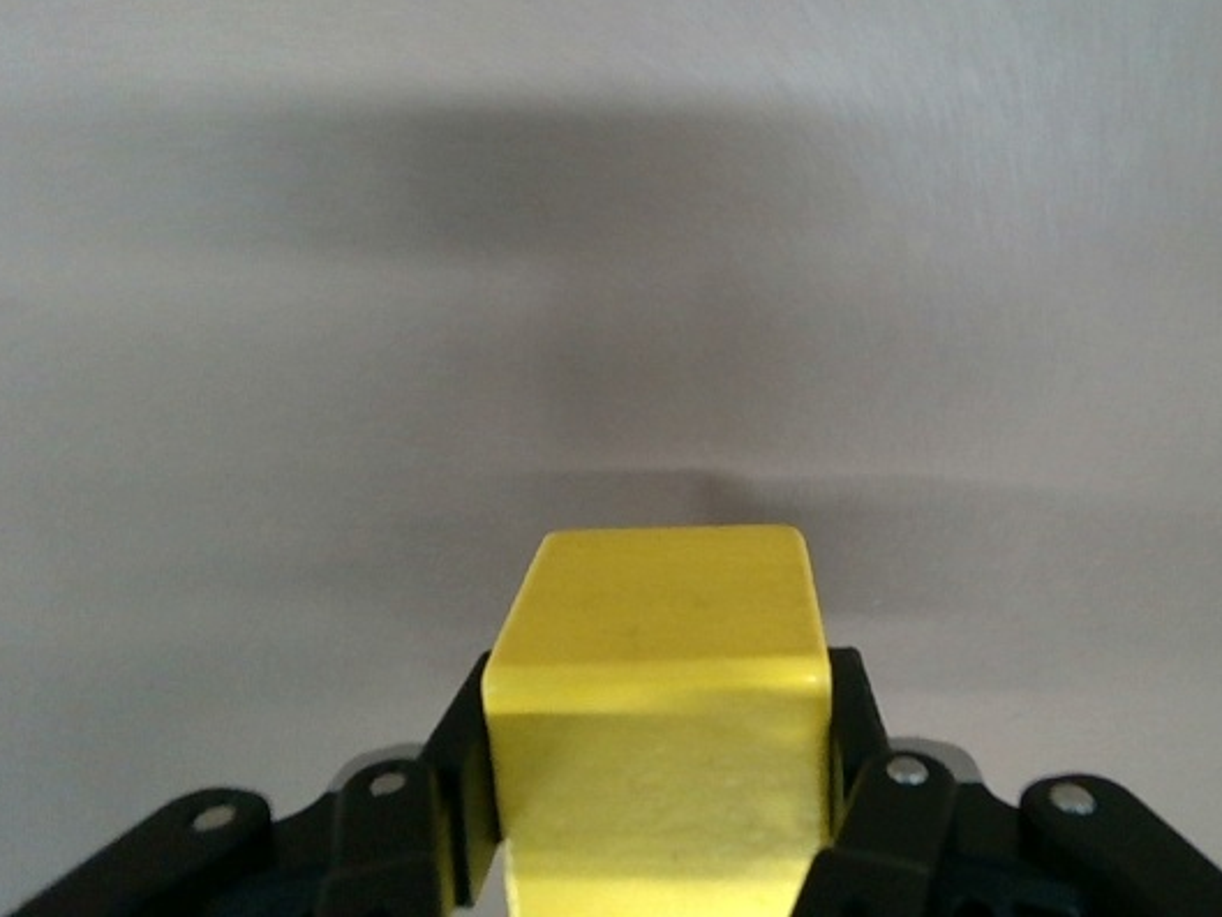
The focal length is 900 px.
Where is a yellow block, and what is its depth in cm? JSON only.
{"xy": [659, 673], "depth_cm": 12.9}
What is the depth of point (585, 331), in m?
0.194
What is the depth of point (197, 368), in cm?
19.6
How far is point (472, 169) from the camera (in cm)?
18.5
